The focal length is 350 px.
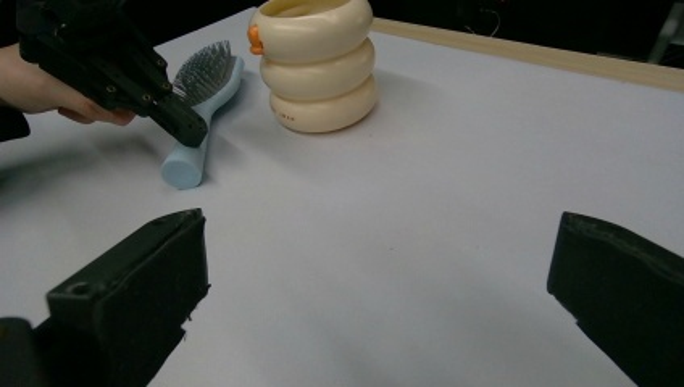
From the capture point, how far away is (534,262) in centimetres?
19.6

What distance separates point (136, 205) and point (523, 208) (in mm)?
289

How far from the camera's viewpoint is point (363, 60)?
287 mm

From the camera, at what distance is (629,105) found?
28.9 centimetres

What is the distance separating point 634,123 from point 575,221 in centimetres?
26.7

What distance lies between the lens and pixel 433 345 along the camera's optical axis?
171 mm

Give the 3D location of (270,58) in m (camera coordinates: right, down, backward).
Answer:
(-0.057, -0.108, -0.281)

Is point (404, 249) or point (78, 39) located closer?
point (404, 249)

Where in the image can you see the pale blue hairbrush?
(197,104)

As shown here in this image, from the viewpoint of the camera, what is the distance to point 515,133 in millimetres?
283

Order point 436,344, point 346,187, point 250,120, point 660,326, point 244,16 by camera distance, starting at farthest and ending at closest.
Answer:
point 244,16
point 250,120
point 346,187
point 436,344
point 660,326

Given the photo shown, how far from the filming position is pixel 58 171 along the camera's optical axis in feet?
1.095

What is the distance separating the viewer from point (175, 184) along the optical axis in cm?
28.5

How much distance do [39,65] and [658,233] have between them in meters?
0.410

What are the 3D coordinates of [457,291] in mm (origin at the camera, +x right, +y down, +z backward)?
(63, 53, -190)

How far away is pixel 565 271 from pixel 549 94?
0.291 m

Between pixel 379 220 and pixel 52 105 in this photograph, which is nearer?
pixel 379 220

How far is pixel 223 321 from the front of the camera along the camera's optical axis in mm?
197
